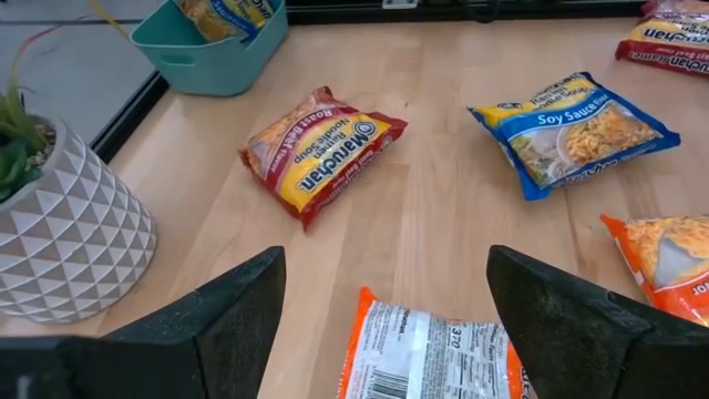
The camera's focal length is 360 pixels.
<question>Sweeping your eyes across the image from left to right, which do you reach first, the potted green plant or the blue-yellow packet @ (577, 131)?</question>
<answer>The potted green plant.</answer>
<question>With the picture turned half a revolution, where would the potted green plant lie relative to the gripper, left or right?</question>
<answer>Right.</answer>
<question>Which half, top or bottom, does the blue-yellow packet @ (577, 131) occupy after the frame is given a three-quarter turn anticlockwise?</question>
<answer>Bottom.</answer>
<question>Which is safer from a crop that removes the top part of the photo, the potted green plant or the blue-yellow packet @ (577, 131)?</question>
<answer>The potted green plant.</answer>
